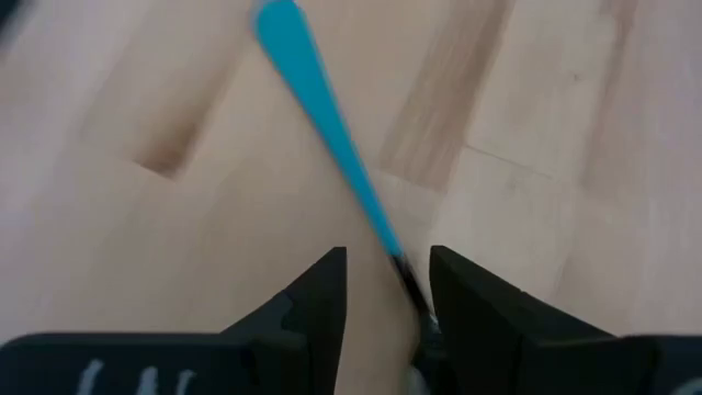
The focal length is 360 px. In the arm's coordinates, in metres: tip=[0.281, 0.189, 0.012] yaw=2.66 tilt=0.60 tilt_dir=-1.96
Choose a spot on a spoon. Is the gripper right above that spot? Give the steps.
Spoon: at (328, 143)
Spot straight below the gripper: (385, 262)
Gap right in the picture ≈ -0.020 m
Gap up in the picture ≈ 0.043 m
Picture right, in the arm's axes = (cos(yaw), sin(yaw)) = (cos(2.66), sin(2.66)) = (-0.886, 0.463)
Picture up, in the arm's axes = (-sin(yaw), cos(yaw)) = (-0.463, -0.886)
Move = gap right × picture right + gap up × picture up = -0.020 × (-0.886, 0.463) + 0.043 × (-0.463, -0.886) = (-0.002, -0.047) m
Goal = tip + move = (0.281, 0.189) + (-0.002, -0.047) = (0.279, 0.142) m
Length of the move = √((-0.002)² + (-0.047)²) = 0.047 m
Lined up (within 0.02 m)? 0.047 ≥ 0.02, so no
